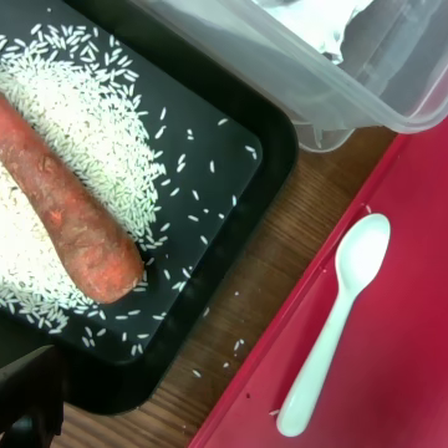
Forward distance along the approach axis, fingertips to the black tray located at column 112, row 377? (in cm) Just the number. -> 10.1
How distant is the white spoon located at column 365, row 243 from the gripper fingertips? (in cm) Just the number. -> 18.1
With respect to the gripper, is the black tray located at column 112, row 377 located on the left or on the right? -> left
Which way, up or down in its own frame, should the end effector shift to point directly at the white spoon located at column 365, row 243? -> down
